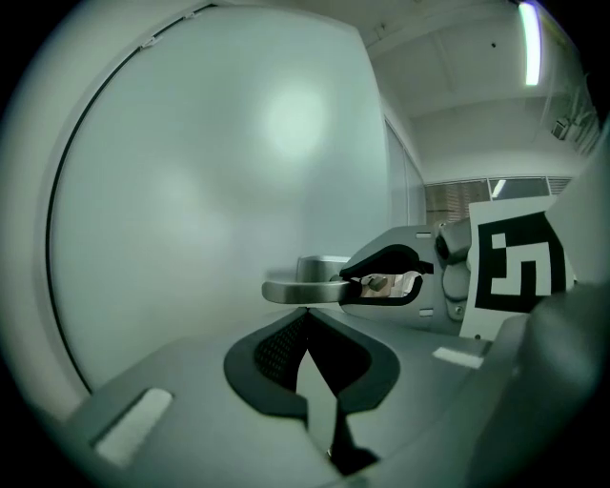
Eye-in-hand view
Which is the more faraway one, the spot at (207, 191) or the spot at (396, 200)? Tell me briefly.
The more distant is the spot at (396, 200).

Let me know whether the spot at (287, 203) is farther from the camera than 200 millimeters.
yes

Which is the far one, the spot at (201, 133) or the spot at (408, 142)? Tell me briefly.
The spot at (408, 142) is the farther one.

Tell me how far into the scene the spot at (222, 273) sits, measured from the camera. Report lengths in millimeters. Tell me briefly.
Roughly 377 millimeters from the viewpoint.

